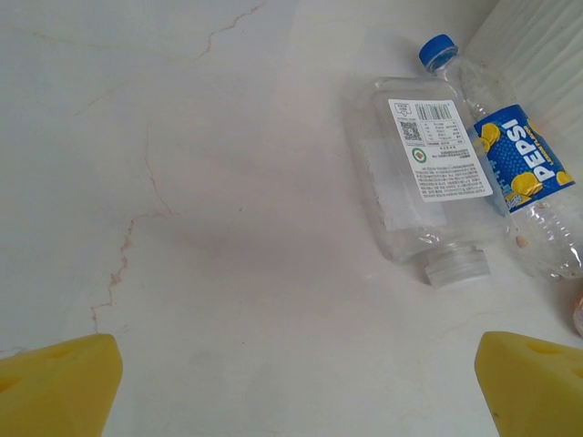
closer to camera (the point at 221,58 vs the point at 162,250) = the point at 162,250
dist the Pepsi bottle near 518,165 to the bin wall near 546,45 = 9.8 centimetres
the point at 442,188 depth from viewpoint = 24.9 centimetres
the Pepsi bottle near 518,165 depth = 27.5 centimetres
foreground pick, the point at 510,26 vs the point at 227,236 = the point at 227,236
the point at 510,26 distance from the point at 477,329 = 26.3 centimetres
